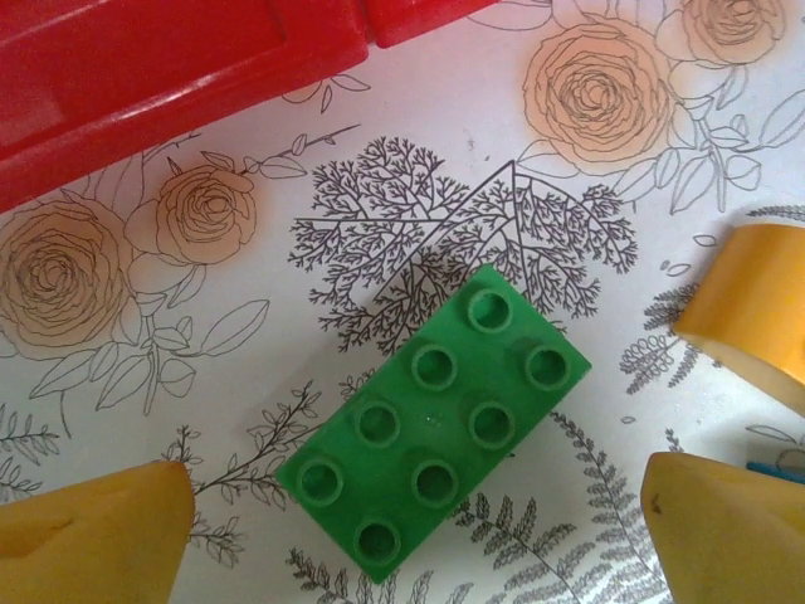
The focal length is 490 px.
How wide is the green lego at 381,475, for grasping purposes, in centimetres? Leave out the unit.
3.0
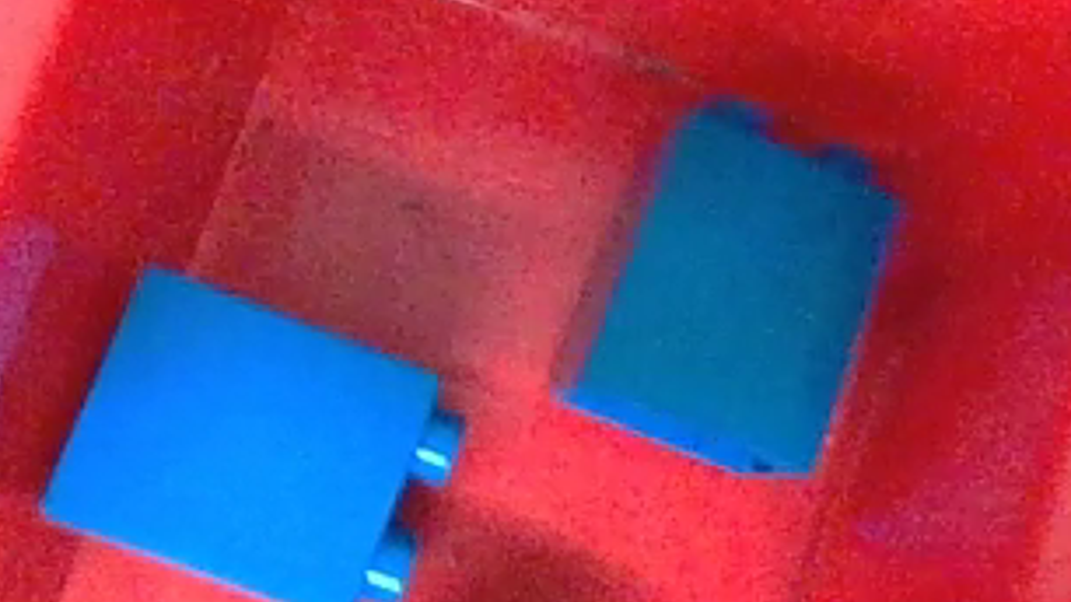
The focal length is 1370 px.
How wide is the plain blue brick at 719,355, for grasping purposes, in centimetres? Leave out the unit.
3.0
